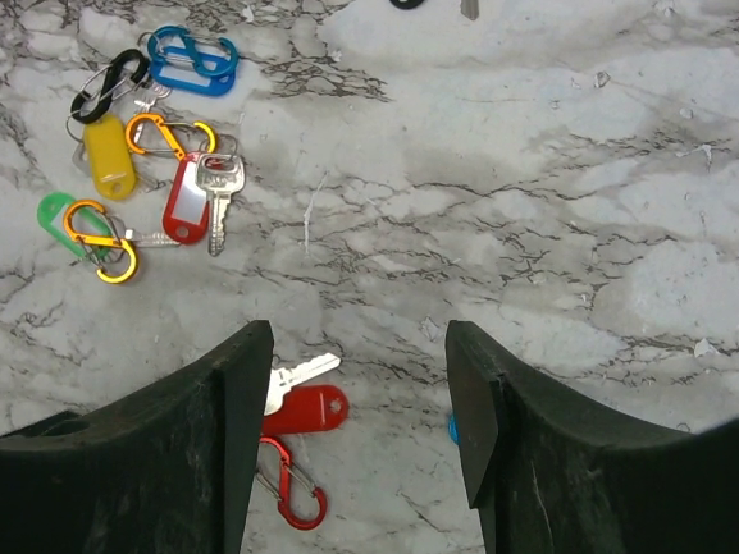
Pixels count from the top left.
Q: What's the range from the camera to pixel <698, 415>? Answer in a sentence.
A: Along the camera's viewing axis, pixel <698, 415> is 8.7 inches out.
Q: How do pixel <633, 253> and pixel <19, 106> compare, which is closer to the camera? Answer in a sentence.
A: Of the two, pixel <633, 253> and pixel <19, 106>, the one nearest the camera is pixel <633, 253>.
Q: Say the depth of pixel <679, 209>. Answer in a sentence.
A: The distance between the lens and pixel <679, 209> is 8.9 inches.
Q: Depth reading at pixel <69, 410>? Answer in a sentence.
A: Pixel <69, 410> sits 10.7 inches from the camera.
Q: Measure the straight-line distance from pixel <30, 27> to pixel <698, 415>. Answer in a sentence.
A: Taking depth into account, pixel <30, 27> and pixel <698, 415> are 16.0 inches apart.
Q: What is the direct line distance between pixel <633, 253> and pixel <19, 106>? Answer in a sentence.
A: The actual distance between pixel <633, 253> and pixel <19, 106> is close to 13.3 inches.
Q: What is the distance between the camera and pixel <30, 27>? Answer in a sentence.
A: The image puts pixel <30, 27> at a depth of 11.4 inches.
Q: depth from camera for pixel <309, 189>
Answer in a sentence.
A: Judging by eye, pixel <309, 189> is 10.1 inches from the camera.
